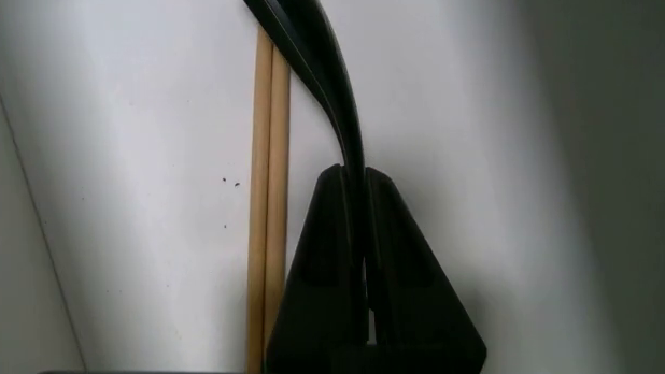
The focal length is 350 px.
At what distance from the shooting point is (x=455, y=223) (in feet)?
0.432

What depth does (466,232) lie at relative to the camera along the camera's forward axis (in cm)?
13.2

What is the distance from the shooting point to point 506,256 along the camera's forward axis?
5.19 inches

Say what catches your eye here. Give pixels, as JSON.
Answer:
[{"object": "black utensil", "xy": [312, 49]}]

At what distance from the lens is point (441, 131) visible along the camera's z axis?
0.130 metres

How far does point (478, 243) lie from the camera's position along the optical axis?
0.435 feet
